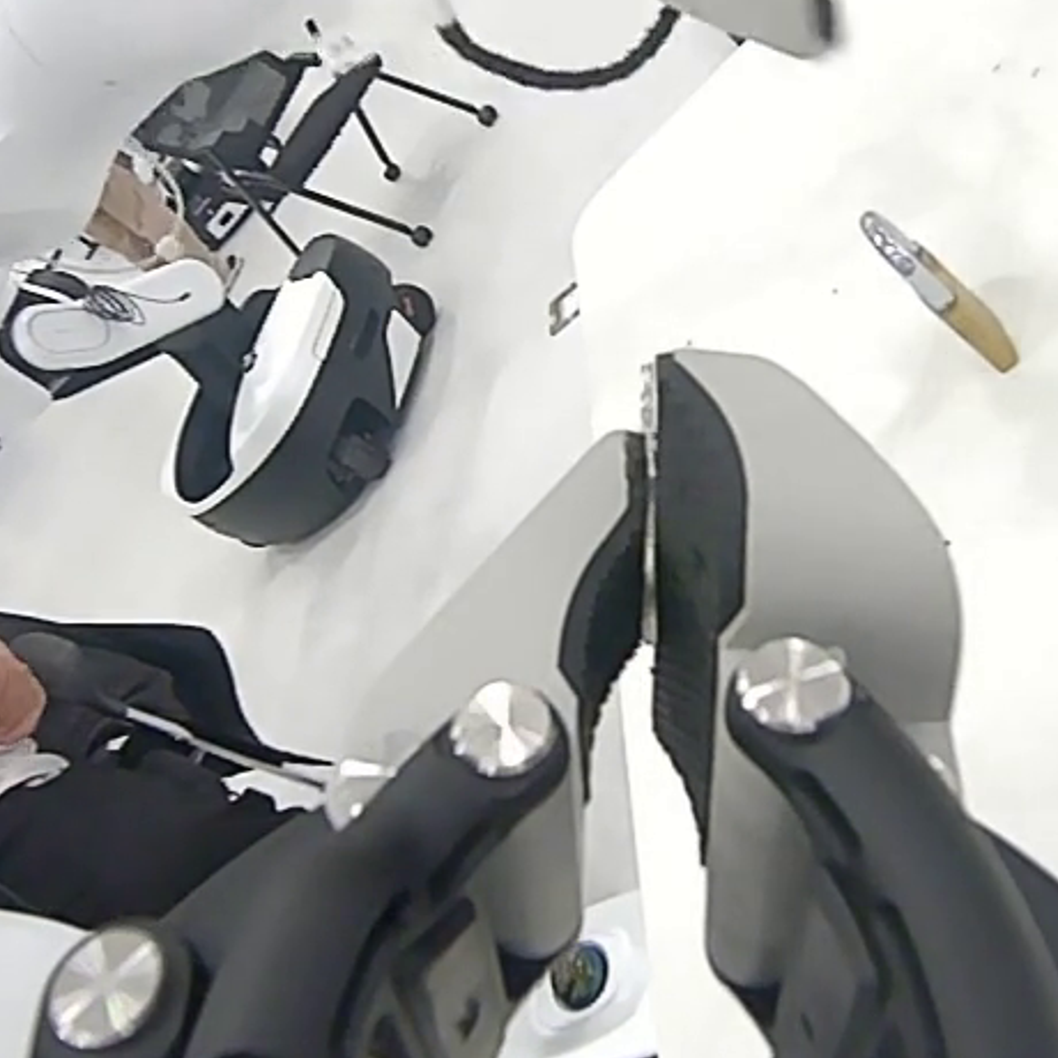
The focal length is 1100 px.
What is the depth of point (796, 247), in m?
0.492
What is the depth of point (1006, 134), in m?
0.418
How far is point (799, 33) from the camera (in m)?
0.187
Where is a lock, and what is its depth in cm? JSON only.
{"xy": [948, 300], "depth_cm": 34.9}
